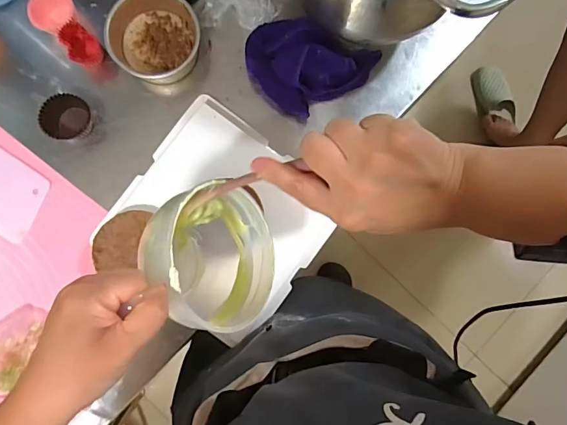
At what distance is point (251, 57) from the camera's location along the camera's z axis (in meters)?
0.539

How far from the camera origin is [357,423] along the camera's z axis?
0.874ft

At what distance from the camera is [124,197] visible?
53.0 centimetres

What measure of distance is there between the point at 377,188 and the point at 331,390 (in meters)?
0.159

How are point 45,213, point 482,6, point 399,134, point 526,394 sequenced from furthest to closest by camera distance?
point 526,394, point 45,213, point 482,6, point 399,134

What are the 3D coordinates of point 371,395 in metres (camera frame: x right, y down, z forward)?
(0.061, 0.127, 0.289)

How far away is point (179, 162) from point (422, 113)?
4.019ft

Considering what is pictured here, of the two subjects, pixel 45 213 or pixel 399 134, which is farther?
pixel 45 213

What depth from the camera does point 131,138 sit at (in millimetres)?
561

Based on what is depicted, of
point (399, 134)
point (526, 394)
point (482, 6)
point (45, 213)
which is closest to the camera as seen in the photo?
point (399, 134)

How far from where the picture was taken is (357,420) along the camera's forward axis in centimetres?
26.9

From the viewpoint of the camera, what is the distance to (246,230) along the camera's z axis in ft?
1.354

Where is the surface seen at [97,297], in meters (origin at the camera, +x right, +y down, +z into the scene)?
(-0.117, 0.054, 0.269)

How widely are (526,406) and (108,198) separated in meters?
1.589

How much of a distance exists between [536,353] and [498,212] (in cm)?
143.4

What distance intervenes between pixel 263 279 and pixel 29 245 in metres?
0.332

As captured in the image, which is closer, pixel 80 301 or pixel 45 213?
pixel 80 301

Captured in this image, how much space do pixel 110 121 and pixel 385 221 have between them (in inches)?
17.13

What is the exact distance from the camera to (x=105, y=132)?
0.560 metres

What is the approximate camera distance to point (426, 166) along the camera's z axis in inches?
9.85

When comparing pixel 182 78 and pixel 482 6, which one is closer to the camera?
pixel 482 6

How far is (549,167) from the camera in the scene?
23.4cm

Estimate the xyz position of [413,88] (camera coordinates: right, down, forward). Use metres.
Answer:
(0.178, -0.169, 0.567)
